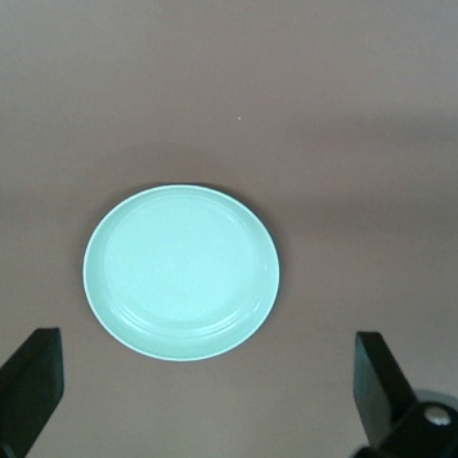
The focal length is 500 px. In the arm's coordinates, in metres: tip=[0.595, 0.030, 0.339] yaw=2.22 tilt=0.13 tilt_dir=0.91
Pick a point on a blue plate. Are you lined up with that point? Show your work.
Blue plate: at (182, 274)
Going straight down, the gripper lands at: (220, 141)
Offset right in the picture ≈ -0.044 m
Offset up in the picture ≈ -0.142 m
Picture right, in the arm's axes = (cos(yaw), sin(yaw)) = (cos(2.22), sin(2.22)) = (-0.605, 0.797)
Picture up, in the arm's axes = (-sin(yaw), cos(yaw)) = (-0.797, -0.605)
Move = offset right * picture right + offset up * picture up = -0.044 * (-0.605, 0.797) + (-0.142) * (-0.797, -0.605) = (0.140, 0.051) m
New position = tip + move = (0.595, 0.030) + (0.140, 0.051) = (0.735, 0.081) m
Length of the move = sqrt(0.140^2 + 0.051^2) = 0.149 m
Lined up (within 0.02 m)? 0.149 >= 0.02, so no
